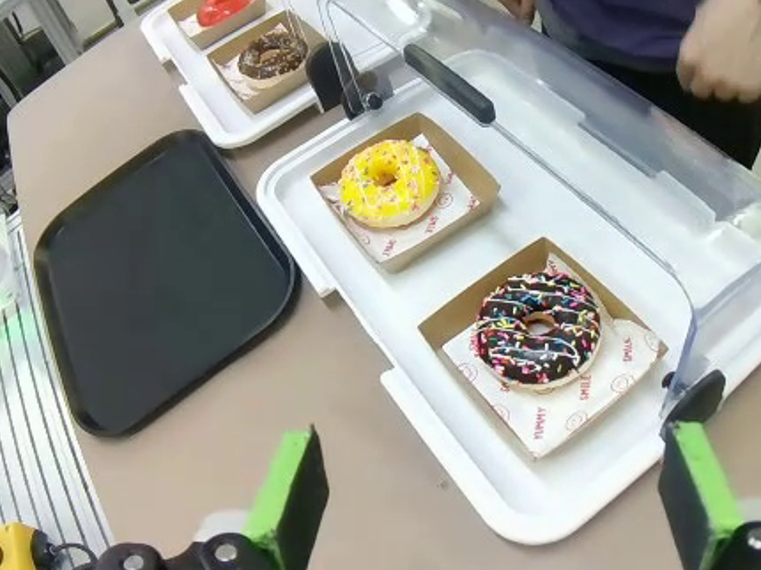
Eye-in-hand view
Prompt: Would you mind estimating how wide the white display tray seen at (531, 500) is (metres)? Just the number.
Response: 0.218

Prompt: how far away is the white display tray seen at (531, 500) from the camera in this shot
[metres] Just the number.
Response: 0.404

